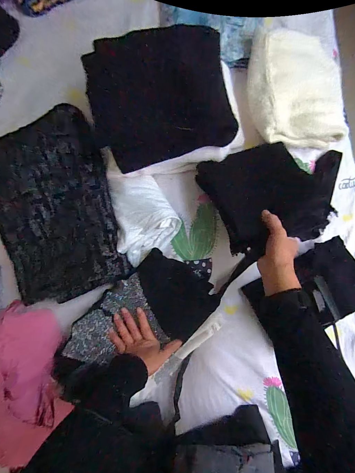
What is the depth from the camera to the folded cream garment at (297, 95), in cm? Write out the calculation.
Edges: (297, 31), (297, 147)
Actual size across the view ≈ 26.0 cm
Size in pixels = 147 - 31 = 116 px
Focal length ≈ 240 px
Depth = focal length · actual size / size in pixels = 240 · 26.0 / 116 = 53.8 cm
